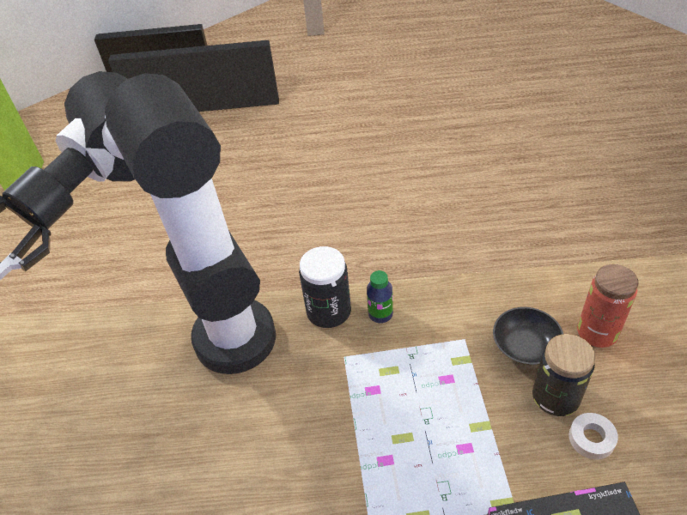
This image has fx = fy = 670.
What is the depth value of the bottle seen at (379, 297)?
1.13 m
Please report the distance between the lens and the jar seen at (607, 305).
1.03 m
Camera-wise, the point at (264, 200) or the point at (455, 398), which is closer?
the point at (455, 398)
